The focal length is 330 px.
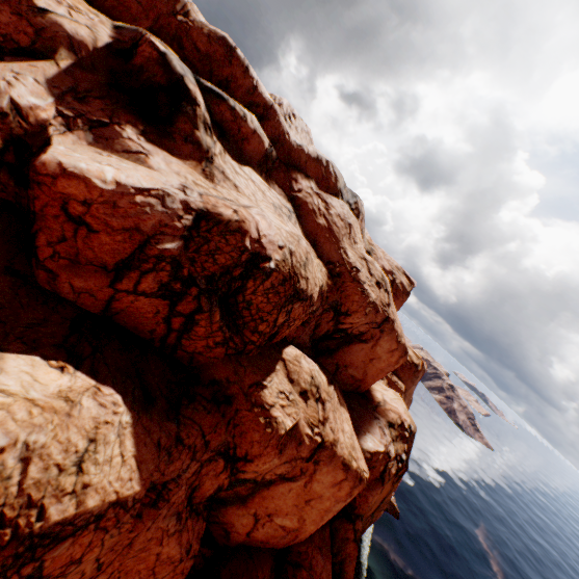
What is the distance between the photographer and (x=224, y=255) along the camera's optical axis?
17.5 metres

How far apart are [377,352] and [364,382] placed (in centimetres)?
385

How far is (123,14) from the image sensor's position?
24.6 metres

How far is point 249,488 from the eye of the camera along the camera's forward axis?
22.9 meters

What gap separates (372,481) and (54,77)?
39759 mm

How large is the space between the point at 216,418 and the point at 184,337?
5218 mm

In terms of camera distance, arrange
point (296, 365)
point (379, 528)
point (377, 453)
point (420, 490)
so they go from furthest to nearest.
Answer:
1. point (420, 490)
2. point (379, 528)
3. point (377, 453)
4. point (296, 365)

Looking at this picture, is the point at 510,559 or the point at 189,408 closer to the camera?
the point at 189,408

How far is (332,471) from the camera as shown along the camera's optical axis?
971 inches

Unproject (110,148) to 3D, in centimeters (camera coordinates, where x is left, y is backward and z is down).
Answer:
(977, -1771, -771)

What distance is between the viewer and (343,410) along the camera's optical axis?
1119 inches

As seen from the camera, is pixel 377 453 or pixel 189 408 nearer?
pixel 189 408

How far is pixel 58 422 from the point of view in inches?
430

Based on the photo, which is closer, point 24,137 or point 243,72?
point 24,137

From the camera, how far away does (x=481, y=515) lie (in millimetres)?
77198

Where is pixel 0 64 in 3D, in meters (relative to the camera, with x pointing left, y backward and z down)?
(13.84, -15.30, -10.75)

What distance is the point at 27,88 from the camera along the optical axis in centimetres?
1528

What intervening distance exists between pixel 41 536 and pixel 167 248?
11.5 metres

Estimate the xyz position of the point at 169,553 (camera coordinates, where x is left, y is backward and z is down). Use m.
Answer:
(6.45, -17.54, 14.22)

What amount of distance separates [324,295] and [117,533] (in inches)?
838

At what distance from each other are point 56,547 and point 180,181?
1672 cm

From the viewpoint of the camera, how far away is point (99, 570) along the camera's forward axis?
1457 cm

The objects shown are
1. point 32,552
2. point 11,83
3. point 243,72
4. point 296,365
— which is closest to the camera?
point 32,552
